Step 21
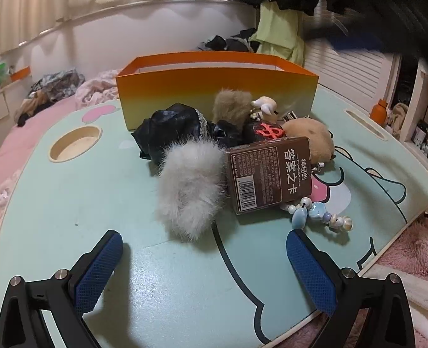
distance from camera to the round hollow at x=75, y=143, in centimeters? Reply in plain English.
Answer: The camera is 20.9cm from the round hollow at x=75, y=143.
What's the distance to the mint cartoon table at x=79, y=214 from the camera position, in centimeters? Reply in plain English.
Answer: Maybe 11.8cm.
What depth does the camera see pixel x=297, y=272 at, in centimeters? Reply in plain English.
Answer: Close to 8.6cm.
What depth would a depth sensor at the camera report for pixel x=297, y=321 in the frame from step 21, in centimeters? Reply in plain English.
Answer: It's 7.2cm away.
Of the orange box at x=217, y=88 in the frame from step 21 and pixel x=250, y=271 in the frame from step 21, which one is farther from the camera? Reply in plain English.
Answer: That would be the orange box at x=217, y=88 in the frame from step 21.
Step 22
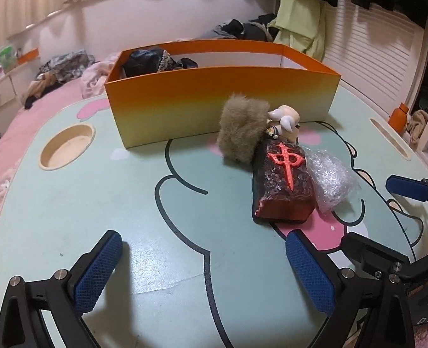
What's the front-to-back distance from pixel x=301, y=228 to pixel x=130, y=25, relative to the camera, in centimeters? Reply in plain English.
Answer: Pixel x=130, y=25 sits 80.0cm further back.
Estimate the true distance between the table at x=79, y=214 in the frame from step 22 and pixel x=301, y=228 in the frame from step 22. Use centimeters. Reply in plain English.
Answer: Around 15.7cm, point to point.
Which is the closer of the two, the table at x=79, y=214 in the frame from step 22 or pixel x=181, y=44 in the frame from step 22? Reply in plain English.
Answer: The nearer one is the table at x=79, y=214 in the frame from step 22.
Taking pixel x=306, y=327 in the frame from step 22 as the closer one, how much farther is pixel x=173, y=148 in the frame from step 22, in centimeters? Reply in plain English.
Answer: By about 9.1cm.
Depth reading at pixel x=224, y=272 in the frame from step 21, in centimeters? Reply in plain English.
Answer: Estimated at 9.7cm.
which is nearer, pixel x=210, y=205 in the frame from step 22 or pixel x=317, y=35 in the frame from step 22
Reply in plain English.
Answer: Pixel x=210, y=205 in the frame from step 22.
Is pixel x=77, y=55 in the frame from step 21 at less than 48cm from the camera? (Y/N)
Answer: N
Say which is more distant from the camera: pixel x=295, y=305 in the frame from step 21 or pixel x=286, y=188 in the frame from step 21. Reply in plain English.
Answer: Probably pixel x=286, y=188 in the frame from step 21.
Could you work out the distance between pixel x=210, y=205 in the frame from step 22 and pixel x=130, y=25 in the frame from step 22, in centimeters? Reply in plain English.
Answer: About 138.8cm, straight-line.
